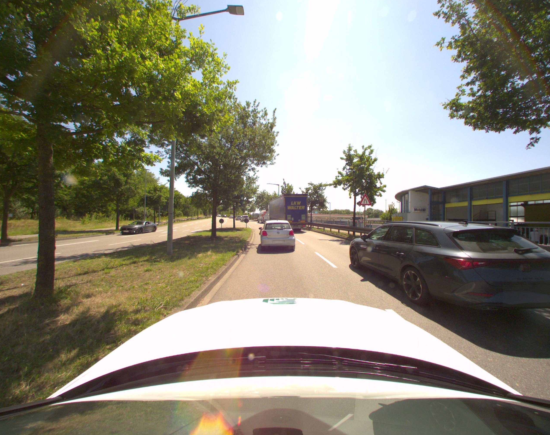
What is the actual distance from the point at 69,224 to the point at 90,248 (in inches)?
999

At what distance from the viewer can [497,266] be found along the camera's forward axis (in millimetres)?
2814

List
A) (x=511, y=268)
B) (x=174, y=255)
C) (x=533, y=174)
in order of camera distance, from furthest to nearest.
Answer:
(x=533, y=174) > (x=174, y=255) > (x=511, y=268)

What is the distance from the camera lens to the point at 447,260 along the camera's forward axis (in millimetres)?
3156

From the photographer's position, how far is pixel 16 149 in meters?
4.38

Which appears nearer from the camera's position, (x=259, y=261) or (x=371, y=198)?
(x=259, y=261)

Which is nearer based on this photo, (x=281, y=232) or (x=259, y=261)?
(x=259, y=261)

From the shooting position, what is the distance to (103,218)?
36.1 metres

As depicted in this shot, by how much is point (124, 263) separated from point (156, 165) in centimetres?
415

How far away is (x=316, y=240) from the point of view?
14.3 m

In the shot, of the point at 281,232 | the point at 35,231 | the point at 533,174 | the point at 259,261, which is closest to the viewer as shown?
the point at 259,261

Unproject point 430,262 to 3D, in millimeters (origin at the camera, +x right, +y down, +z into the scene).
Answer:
(2482, 708, 3328)

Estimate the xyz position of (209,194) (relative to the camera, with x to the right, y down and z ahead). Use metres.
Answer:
(-4.97, -1.71, 16.18)

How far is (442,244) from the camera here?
10.9ft

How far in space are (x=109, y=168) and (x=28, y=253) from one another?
9631 millimetres

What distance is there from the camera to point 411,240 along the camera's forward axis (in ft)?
12.9

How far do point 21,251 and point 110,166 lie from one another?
10.8 m

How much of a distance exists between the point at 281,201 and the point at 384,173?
11512 mm

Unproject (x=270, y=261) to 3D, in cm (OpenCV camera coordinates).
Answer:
(-13, 155, 754)

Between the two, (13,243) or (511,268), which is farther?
(13,243)

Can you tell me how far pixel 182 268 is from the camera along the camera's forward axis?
607 centimetres

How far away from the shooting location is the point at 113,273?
5729 millimetres

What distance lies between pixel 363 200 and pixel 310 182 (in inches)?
574
